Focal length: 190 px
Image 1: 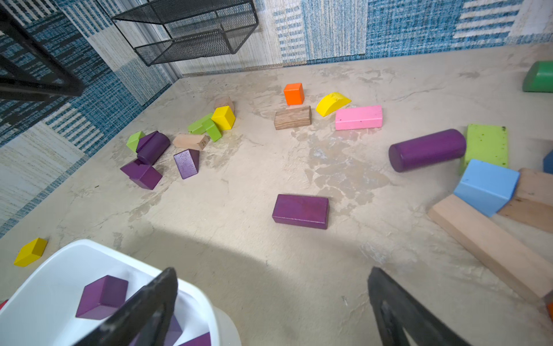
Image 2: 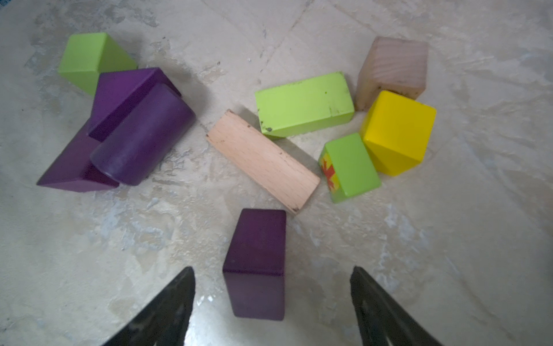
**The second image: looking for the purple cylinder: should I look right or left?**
Left

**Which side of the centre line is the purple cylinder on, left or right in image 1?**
Right

